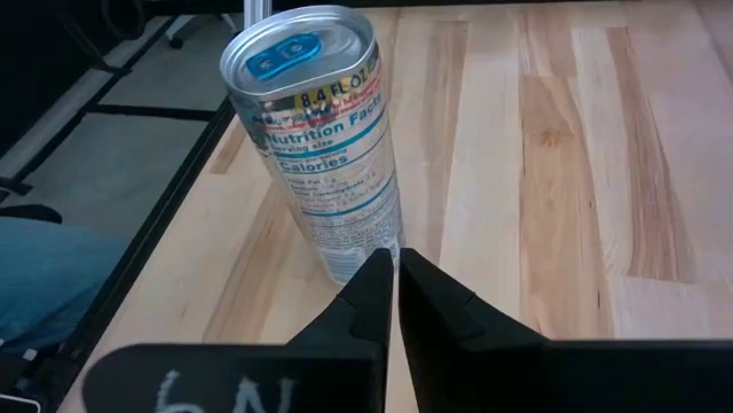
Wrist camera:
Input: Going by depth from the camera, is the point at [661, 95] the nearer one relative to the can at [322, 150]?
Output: No.
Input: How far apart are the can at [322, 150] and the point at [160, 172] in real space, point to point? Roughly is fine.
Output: distance from the can at [322, 150] to the point at [160, 172] is roughly 57 in
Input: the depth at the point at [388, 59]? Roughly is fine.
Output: The point at [388, 59] lies at roughly 14 in from the camera.
